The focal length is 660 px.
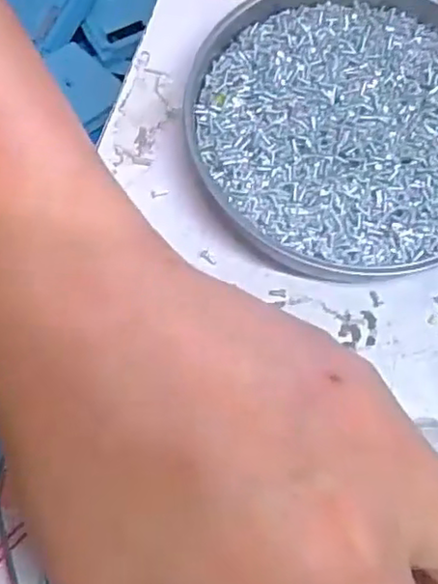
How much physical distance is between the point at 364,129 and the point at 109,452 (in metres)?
0.20

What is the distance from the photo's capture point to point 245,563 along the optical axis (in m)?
0.13

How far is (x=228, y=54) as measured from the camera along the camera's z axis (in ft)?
0.92

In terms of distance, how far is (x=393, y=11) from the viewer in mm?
289

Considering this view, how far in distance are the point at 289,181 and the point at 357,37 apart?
0.253 feet

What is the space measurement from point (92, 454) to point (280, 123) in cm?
18.1

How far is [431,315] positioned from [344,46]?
123mm

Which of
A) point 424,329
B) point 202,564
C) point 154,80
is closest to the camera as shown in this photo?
point 202,564

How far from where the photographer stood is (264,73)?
27.7 centimetres

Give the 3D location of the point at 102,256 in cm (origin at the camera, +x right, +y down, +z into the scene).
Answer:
(-2.7, -0.8, 15.3)

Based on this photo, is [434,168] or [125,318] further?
[434,168]

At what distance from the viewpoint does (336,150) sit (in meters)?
0.28

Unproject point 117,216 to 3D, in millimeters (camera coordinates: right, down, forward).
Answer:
(-25, -19, 164)

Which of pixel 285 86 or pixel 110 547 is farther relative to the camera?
pixel 285 86

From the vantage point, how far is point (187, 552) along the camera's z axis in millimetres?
132

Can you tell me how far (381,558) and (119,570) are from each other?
0.168 ft

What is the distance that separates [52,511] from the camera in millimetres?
142

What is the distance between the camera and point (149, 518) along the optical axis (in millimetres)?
134

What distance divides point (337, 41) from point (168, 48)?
0.08 meters

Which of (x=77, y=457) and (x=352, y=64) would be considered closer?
(x=77, y=457)

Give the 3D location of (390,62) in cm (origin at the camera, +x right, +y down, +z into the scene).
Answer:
(7.6, -10.1, 28.5)

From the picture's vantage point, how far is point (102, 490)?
13.6 centimetres

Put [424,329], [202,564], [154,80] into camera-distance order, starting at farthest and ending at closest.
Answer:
[154,80]
[424,329]
[202,564]
